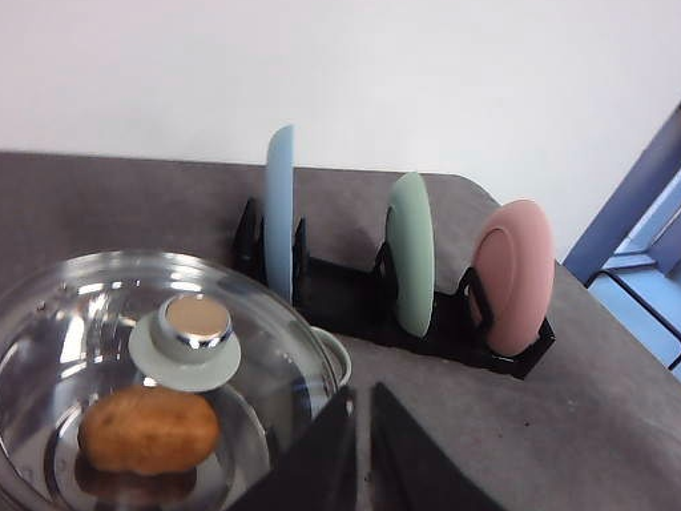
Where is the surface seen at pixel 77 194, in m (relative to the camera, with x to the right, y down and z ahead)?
(-0.318, -0.073, 0.754)

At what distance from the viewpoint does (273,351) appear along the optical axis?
50.5cm

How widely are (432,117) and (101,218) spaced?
2.066 feet

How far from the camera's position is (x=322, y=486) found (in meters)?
0.087

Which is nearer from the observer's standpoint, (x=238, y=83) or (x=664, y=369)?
(x=238, y=83)

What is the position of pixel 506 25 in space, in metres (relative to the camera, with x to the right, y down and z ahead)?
(0.287, -0.398, 1.039)

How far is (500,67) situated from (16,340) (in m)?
0.956

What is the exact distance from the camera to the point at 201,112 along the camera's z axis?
0.869 meters

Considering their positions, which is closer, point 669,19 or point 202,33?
point 202,33

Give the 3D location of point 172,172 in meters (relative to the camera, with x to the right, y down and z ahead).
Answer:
(-0.238, -0.118, 0.874)

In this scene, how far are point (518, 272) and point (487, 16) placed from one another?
0.520 meters

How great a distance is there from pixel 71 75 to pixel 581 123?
108.1 cm

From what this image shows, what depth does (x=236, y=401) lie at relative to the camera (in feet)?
1.751

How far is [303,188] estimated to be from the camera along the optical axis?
988 mm

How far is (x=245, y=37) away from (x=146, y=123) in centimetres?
17.6

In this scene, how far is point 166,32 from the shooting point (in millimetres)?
765

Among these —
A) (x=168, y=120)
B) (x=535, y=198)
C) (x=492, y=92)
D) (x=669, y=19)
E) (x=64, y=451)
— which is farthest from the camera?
(x=535, y=198)

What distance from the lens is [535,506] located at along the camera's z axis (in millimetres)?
635

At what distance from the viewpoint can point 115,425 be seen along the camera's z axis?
42.3cm

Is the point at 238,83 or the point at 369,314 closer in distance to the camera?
the point at 369,314

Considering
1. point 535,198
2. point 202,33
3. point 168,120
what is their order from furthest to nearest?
1. point 535,198
2. point 168,120
3. point 202,33

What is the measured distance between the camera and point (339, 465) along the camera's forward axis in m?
0.093

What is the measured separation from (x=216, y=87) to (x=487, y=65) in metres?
0.510
